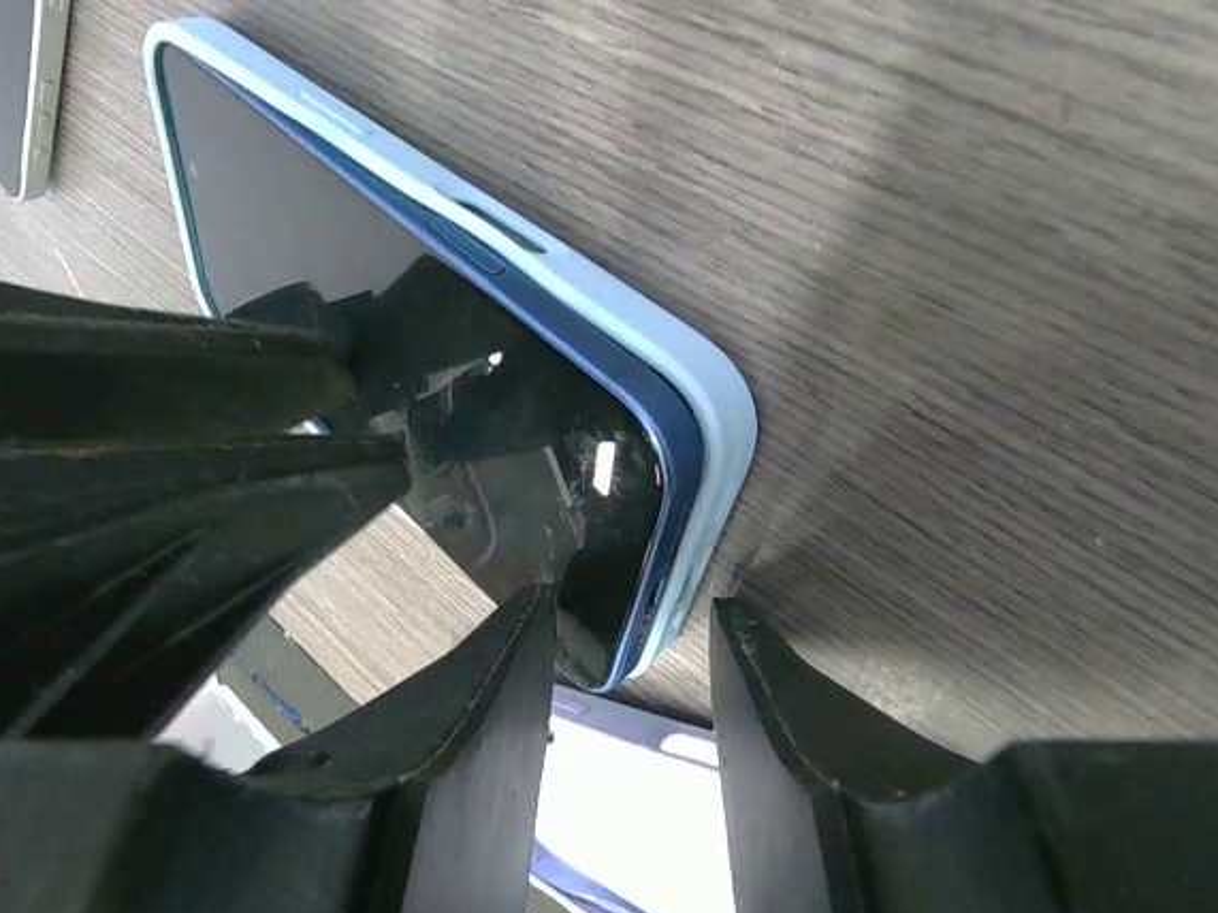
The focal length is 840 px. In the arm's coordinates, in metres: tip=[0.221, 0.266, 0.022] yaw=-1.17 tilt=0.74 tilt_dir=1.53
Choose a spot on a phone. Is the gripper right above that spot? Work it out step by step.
Phone: at (579, 427)
Spot straight below the gripper: (629, 611)
Gap right in the picture ≈ -0.003 m
Gap up in the picture ≈ 0.038 m
Picture right, in the arm's axes = (cos(yaw), sin(yaw)) = (cos(-1.17), sin(-1.17)) = (0.390, -0.921)
Picture up, in the arm's axes = (-sin(yaw), cos(yaw)) = (0.921, 0.390)
Move = gap right × picture right + gap up × picture up = -0.003 × (0.390, -0.921) + 0.038 × (0.921, 0.390) = (0.034, 0.018) m
Target = tip + move = (0.221, 0.266) + (0.034, 0.018) = (0.255, 0.284) m
Distance to move = √(0.034² + 0.018²) = 0.038 m
Lined up (within 0.02 m)? 0.038 ≥ 0.02, so no
